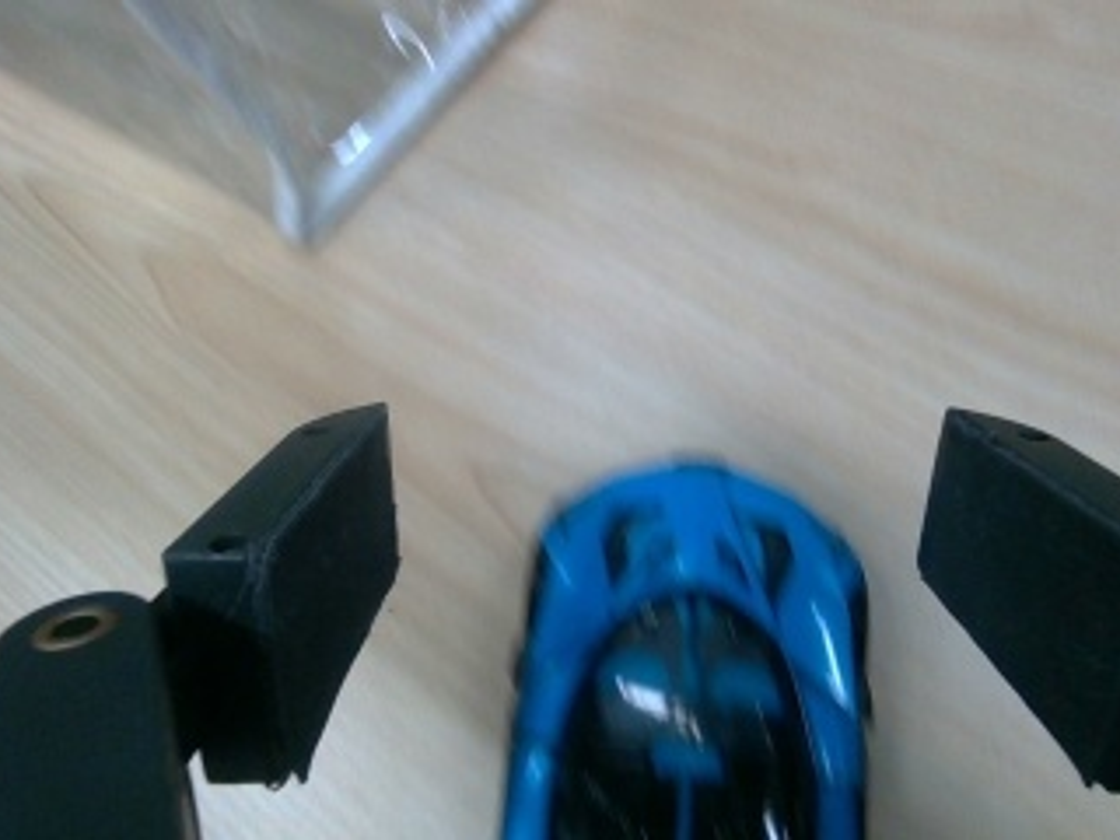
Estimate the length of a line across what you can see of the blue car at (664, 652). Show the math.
Physical size ≈ 6.4 cm
Edge pixels: (523, 652), (862, 652)
Size in the image = 862 - 523 = 339 px
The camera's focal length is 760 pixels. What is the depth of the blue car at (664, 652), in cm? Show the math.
Distance from the camera = focal length × physical size / size in the image = 760 × 6.4 / 339 = 14.3 cm
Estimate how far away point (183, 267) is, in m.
0.224
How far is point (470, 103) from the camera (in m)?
0.247
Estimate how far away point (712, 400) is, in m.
0.193
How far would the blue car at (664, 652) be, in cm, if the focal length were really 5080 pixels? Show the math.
Distance from the camera = focal length × physical size / size in the image = 5080 × 6.4 / 339 = 95.9 cm
